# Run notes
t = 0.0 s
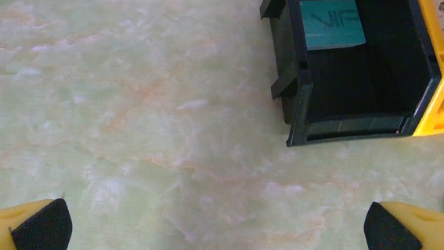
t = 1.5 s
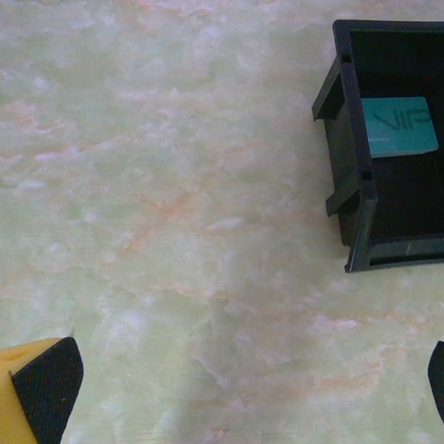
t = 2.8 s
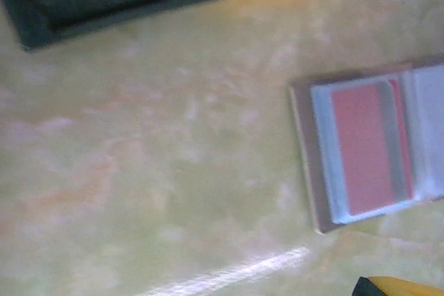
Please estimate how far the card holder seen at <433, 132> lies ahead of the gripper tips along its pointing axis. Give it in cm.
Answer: 17.3 cm
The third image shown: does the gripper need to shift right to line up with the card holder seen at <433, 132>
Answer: yes
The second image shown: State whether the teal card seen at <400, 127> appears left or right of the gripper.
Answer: right
